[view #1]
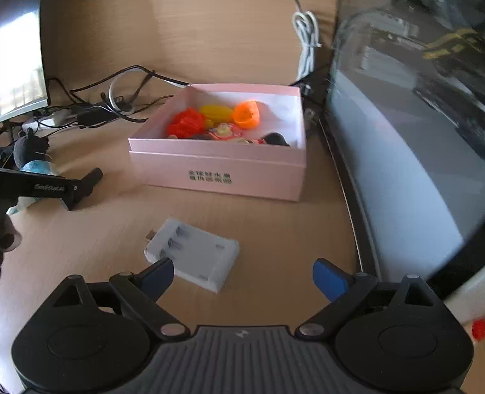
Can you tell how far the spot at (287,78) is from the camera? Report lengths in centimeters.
That's 41.5 cm.
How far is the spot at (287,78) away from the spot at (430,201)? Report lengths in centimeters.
I'd say 37.9 cm.
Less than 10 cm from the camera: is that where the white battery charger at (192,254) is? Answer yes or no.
no
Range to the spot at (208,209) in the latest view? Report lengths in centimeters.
The spot at (208,209) in the latest view sits about 26.3 cm away.
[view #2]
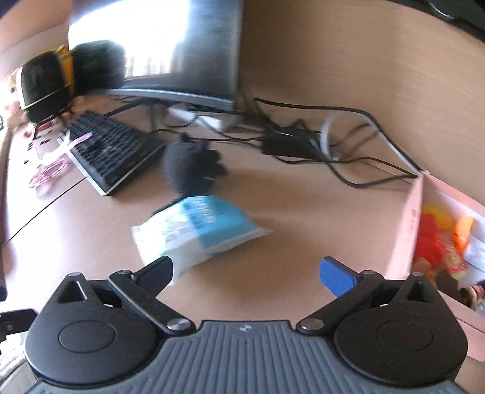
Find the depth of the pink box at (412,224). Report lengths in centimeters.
Roughly 19.8 cm from the viewpoint.
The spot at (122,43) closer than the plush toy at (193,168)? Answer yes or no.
no
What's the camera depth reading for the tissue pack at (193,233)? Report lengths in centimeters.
Roughly 21.0 cm from the viewpoint.
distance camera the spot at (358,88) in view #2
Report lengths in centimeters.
30.6 cm from the camera.
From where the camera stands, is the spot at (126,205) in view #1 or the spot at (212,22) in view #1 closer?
The spot at (126,205) in view #1, I think.
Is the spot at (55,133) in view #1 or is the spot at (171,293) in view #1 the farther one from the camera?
Farther: the spot at (55,133) in view #1
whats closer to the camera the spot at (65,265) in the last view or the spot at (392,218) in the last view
The closer one is the spot at (65,265) in the last view.
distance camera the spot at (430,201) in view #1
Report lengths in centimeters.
About 11.5 cm.
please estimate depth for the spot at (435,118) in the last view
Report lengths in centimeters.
24.6 cm.
